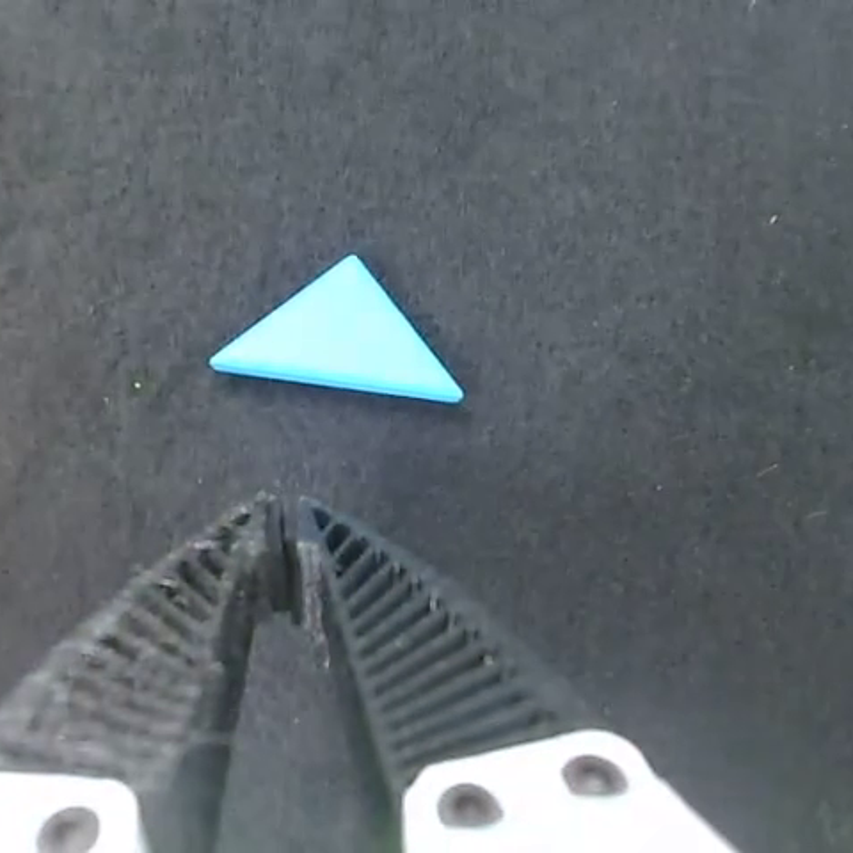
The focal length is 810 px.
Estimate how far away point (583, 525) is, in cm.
15.8
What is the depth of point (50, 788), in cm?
7.3
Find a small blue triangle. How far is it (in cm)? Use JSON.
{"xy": [338, 338], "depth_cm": 15.0}
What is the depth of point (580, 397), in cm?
16.1
